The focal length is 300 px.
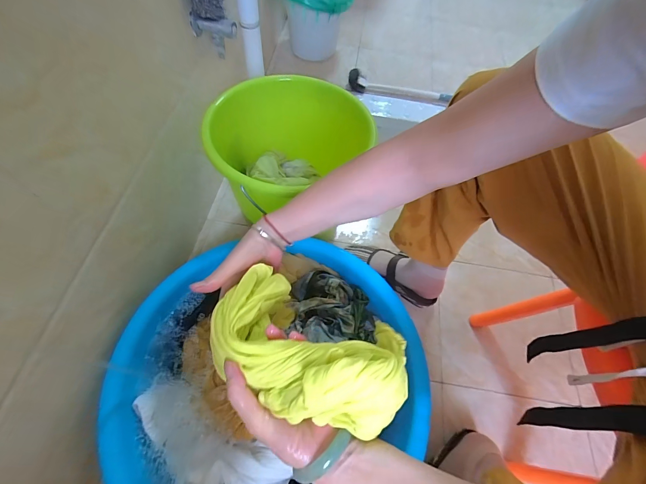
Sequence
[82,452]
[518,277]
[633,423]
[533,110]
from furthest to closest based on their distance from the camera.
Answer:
[518,277] → [82,452] → [633,423] → [533,110]

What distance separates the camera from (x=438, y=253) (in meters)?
0.595

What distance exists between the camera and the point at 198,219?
77.4 cm

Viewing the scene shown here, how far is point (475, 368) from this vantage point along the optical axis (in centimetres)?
66.7

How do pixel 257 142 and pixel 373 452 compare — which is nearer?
pixel 373 452

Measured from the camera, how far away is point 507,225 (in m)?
0.427

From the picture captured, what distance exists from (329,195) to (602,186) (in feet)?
1.056

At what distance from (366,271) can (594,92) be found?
1.374ft

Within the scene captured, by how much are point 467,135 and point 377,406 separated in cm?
25.0

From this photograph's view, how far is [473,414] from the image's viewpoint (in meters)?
0.633

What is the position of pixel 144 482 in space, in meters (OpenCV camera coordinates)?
(-0.253, 0.341, 0.431)

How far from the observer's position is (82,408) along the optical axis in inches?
17.89

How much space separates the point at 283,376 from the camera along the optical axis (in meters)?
0.273

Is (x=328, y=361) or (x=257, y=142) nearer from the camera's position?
(x=328, y=361)

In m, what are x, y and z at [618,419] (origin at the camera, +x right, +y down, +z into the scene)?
(0.324, 0.195, 0.335)

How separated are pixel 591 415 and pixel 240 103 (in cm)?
75.4

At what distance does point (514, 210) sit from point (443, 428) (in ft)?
1.522

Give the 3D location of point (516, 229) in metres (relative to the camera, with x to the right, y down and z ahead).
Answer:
(0.268, -0.018, 0.422)

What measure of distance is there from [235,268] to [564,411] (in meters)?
0.487

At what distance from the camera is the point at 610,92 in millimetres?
200

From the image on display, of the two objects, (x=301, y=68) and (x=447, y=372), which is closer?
(x=447, y=372)

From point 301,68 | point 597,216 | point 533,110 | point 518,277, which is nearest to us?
point 533,110

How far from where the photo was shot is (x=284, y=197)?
19.85 inches
